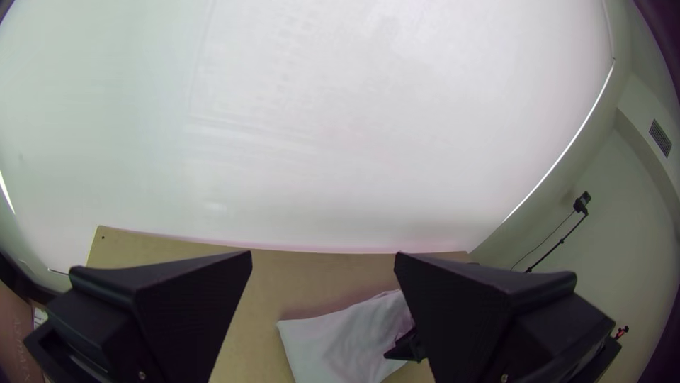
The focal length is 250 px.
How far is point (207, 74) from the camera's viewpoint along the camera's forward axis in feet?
0.879

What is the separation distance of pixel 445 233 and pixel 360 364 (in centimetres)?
56.0

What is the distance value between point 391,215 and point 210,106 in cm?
47.8

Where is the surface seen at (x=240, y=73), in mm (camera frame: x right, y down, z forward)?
(-110, -159, 281)

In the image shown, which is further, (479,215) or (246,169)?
(479,215)

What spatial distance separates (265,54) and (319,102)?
108 millimetres

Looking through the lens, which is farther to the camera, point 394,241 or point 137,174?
point 394,241

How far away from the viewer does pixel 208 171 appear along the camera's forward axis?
38.2cm

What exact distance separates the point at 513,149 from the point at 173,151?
83.0 centimetres

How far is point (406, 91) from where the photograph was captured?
1.177ft

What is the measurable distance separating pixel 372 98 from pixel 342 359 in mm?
479

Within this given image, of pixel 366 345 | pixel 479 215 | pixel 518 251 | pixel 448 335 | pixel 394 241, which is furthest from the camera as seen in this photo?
pixel 518 251

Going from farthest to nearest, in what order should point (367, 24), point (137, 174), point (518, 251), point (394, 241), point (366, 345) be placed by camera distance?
point (518, 251) → point (394, 241) → point (366, 345) → point (137, 174) → point (367, 24)

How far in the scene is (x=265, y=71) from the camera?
28.9cm

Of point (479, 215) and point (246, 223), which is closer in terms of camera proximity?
point (246, 223)

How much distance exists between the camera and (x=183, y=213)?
431mm

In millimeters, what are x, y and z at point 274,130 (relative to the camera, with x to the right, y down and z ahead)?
(-76, -97, 361)

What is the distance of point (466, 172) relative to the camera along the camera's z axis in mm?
567

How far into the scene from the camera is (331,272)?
562 mm

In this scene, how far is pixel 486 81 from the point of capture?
14.48 inches

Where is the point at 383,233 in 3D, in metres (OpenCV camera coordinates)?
(0.162, 0.108, 0.657)

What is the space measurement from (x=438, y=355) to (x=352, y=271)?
0.542 m

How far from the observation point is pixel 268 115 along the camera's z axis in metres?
0.339
